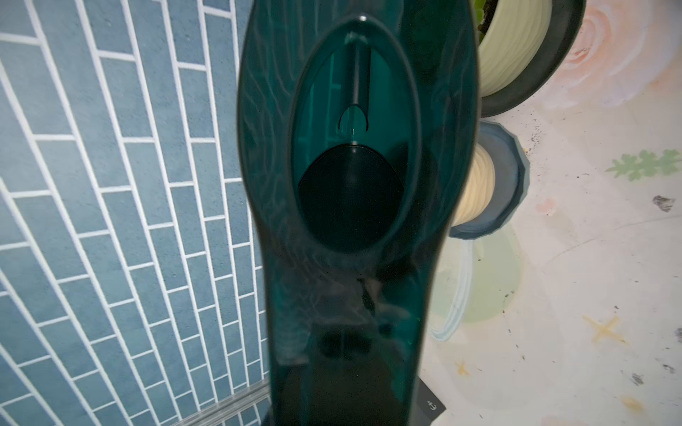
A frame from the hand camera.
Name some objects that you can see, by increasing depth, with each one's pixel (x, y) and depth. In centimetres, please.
1. cream ribbed plant pot: [518, 28], 19.4 cm
2. black plastic part: [565, 23], 20.9 cm
3. clear curved plastic part: [461, 289], 34.7 cm

